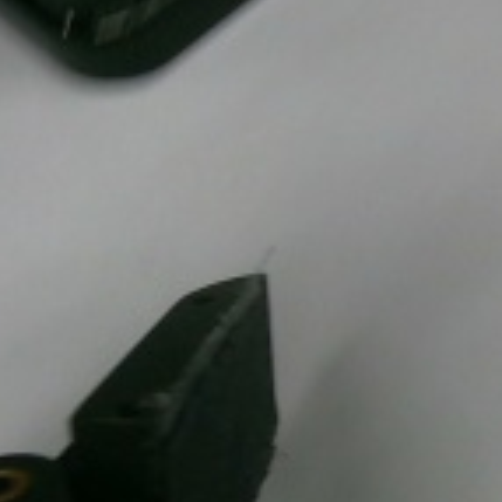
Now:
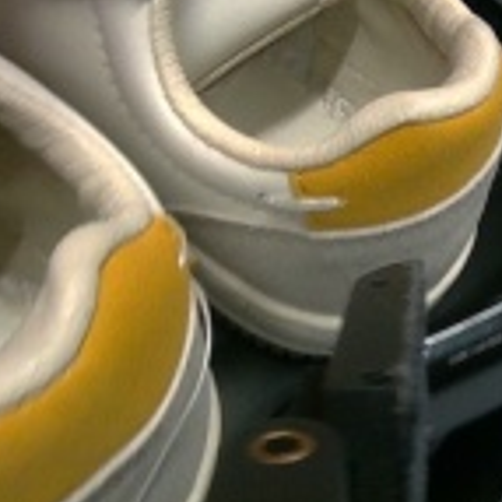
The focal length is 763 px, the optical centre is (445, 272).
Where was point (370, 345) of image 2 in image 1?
on the gripper
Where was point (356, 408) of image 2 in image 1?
on the gripper
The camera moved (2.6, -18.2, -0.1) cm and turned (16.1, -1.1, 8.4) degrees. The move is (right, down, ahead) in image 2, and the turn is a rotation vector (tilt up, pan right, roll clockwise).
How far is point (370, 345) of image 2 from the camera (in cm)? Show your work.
Same point in image 1: it moves with the camera, so can't triangulate
Depth ≈ 8.4 cm
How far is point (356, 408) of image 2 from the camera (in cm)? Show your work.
Same point in image 1: it moves with the camera, so can't triangulate
Depth ≈ 7.6 cm
